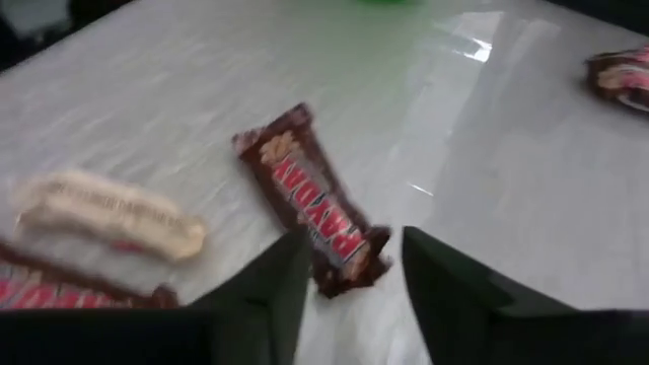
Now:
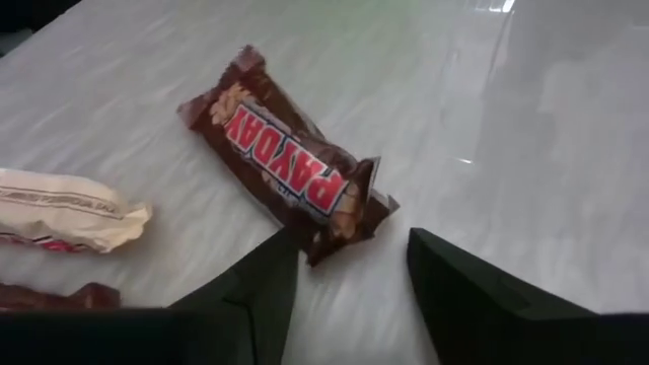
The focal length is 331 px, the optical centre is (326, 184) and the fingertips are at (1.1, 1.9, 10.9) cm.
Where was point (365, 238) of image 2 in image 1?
[367, 285]
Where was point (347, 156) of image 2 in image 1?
[366, 220]
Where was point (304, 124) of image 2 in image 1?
[341, 188]
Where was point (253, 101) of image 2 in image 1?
[301, 154]
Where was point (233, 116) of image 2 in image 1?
[282, 160]
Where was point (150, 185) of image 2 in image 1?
[197, 201]
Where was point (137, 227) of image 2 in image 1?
[197, 242]
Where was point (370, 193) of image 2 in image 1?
[379, 255]
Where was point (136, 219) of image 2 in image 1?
[196, 235]
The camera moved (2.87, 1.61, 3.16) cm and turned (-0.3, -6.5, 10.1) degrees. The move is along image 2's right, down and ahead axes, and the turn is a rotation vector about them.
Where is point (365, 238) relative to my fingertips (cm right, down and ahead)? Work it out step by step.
In image 1: (367, 285)
Lens distortion: small
Without the rotation = (367, 285) rotated by (0.3, 6.5, -10.1) degrees = (423, 273)
Disparity in x = 423 − 365 = 58 px
Pixels from centre = 423 − 326 = 97 px
Depth = (focal length × move right − pixels from centre × move ahead) / disparity = (331 × 2.87 − 97 × 3.16) / 58 = (949.97 − 306.52) / 58 = 643.45 / 58 = 11.1 cm
Right of the camera = (x − centre x) × depth / focal length = (365 − 326) × 11.1 / 331 = 1.3 cm
Down from the camera = (y − centre y) × depth / focal length = (238 − 184) × 11.1 / 331 = 1.8 cm
From the fingertips = (right, down, depth) − fingertips = (1.3, 1.8, 11.1) − (1.1, 1.9, 10.9) = (0.2, -0.1, 0.2) cm
Would closing now pinch that exact spot? yes
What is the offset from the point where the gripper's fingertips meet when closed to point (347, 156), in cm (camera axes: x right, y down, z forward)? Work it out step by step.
In image 1: (366, 220)
Lens distortion: small
Without the rotation = (366, 220) rotated by (0.3, 6.5, -10.1) degrees = (410, 208)
Disparity in x = 410 − 347 = 63 px
Pixels from centre = 410 − 326 = 84 px
Depth = (focal length × move right − pixels from centre × move ahead) / disparity = (331 × 2.87 − 84 × 3.16) / 63 = (949.97 − 265.44) / 63 = 684.53 / 63 = 10.9 cm
Right of the camera = (x − centre x) × depth / focal length = (347 − 326) × 10.9 / 331 = 0.7 cm
Down from the camera = (y − centre y) × depth / focal length = (156 − 184) × 10.9 / 331 = -0.9 cm
From the fingertips = (right, down, depth) − fingertips = (0.7, -0.9, 10.9) − (1.1, 1.9, 10.9) = (-0.4, -2.8, 0.0) cm
Would closing now pinch that exact spot? no
